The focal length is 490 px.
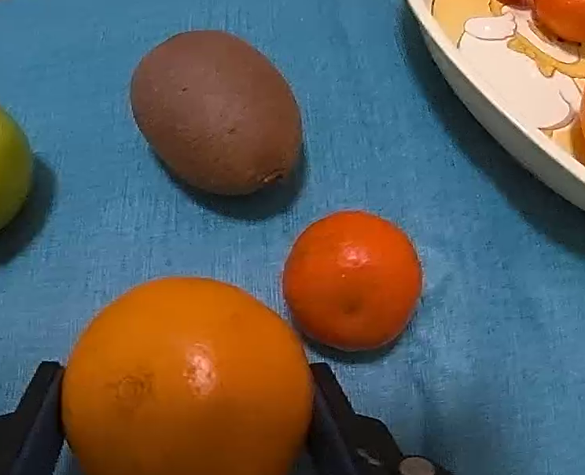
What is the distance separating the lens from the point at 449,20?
0.650 ft

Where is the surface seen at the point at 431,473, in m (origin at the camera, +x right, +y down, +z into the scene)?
(0.027, 0.041, 0.078)

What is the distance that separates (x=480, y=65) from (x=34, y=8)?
0.225 metres

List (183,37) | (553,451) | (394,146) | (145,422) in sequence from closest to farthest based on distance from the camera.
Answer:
1. (145,422)
2. (553,451)
3. (183,37)
4. (394,146)

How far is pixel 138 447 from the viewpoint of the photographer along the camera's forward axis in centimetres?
8.3

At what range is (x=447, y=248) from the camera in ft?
0.506

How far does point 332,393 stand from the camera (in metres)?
0.104

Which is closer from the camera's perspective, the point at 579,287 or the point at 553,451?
the point at 553,451

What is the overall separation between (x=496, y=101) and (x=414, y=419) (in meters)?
0.097

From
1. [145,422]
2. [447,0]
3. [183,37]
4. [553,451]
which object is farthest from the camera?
[447,0]

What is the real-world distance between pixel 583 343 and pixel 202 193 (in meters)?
0.142

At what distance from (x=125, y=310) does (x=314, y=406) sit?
4.7 cm

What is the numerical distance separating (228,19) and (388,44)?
2.86 inches

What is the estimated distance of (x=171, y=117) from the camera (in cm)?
13.7

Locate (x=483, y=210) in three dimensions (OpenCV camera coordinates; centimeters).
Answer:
(6.8, -1.0, 16.1)

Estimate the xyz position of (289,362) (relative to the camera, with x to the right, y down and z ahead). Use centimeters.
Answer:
(0.0, 2.6, 10.0)

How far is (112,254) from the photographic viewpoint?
14.8cm

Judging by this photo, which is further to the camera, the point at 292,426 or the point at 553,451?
the point at 553,451

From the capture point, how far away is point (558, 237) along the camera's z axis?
158 mm

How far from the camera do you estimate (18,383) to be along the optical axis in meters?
0.126

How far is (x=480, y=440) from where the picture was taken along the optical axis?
12.7 centimetres

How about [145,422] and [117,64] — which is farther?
[117,64]

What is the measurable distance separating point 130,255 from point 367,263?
7.7 cm
